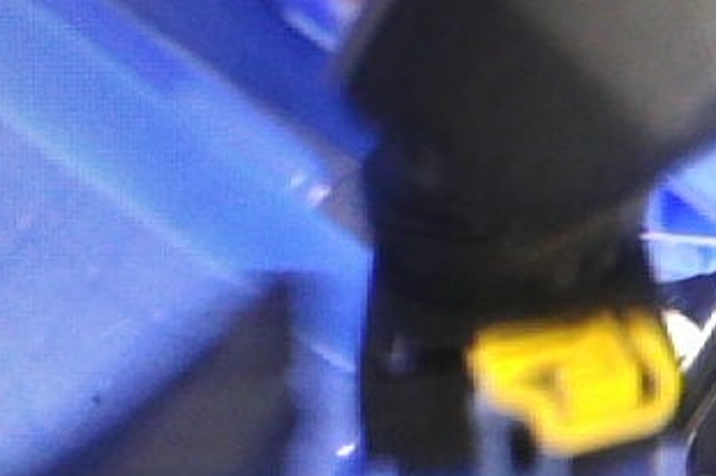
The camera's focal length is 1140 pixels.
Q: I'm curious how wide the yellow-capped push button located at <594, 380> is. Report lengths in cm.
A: Approximately 1.4 cm.
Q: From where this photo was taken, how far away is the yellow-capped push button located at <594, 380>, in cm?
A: Approximately 11.8 cm.
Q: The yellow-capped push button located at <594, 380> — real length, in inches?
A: Approximately 0.8 in.
